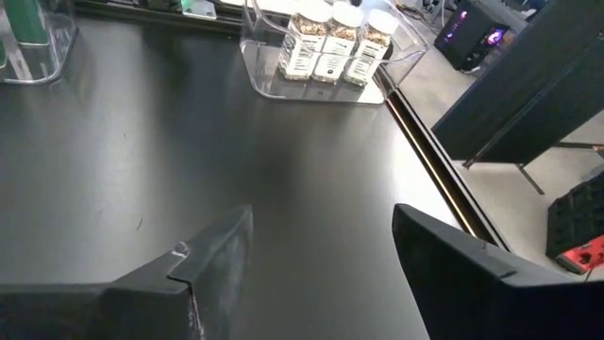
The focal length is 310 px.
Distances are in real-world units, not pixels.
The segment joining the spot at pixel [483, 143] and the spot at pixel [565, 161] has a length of 125 cm.
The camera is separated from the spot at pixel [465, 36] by 281 cm.
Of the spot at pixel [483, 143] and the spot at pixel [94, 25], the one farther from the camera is the spot at pixel [483, 143].
